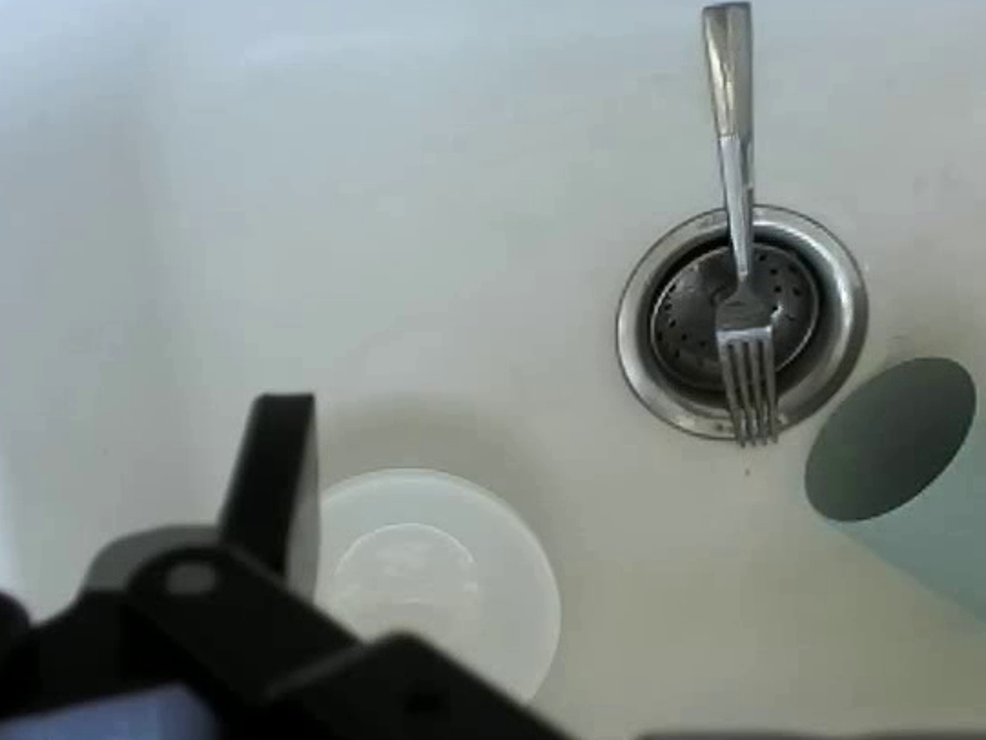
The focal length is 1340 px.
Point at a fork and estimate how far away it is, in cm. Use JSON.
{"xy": [748, 308], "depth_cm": 58.9}
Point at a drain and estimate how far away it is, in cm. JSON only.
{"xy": [682, 277], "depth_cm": 58.3}
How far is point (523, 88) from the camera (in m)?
0.553
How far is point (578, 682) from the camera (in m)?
0.638
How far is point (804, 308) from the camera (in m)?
0.589
